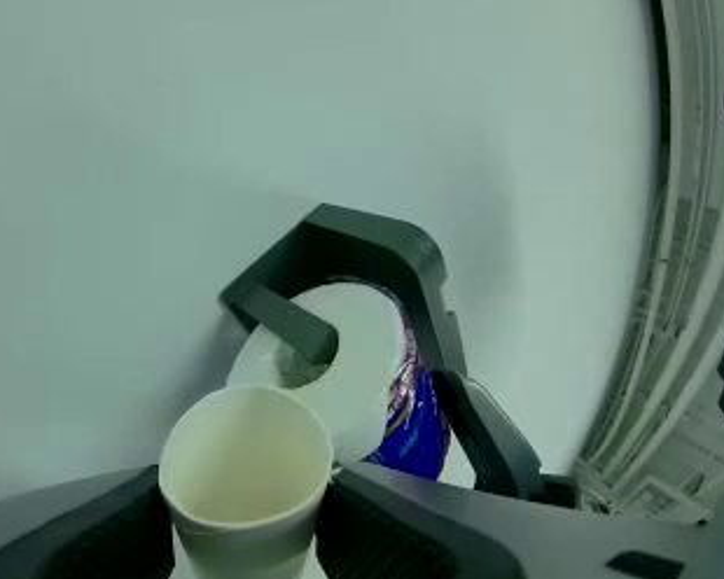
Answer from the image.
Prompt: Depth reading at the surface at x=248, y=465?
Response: 0.089 m

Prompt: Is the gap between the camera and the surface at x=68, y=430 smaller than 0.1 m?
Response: No

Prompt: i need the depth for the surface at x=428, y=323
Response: 0.212 m

